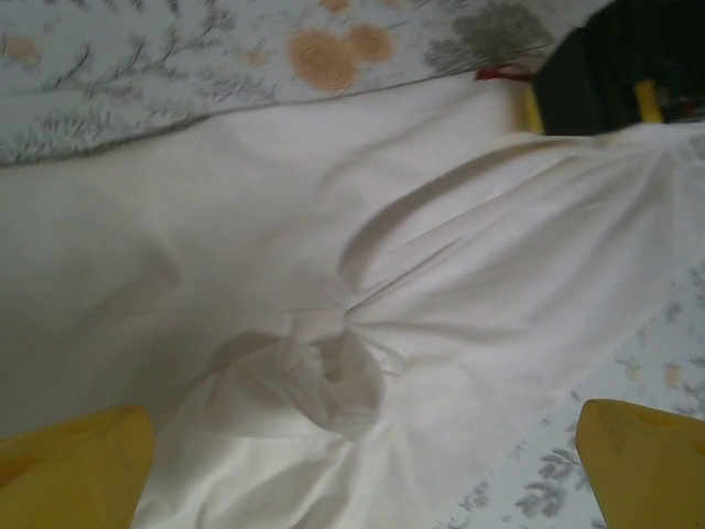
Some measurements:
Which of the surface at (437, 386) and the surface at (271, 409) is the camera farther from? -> surface at (437, 386)
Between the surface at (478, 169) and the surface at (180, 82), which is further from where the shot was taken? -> surface at (478, 169)
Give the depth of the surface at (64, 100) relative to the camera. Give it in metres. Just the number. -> 0.198
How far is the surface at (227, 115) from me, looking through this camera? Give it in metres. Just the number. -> 0.227
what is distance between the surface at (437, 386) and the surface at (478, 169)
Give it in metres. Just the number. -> 0.145
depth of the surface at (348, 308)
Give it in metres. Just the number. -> 0.217
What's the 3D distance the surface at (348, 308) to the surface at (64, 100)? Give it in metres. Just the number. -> 0.166
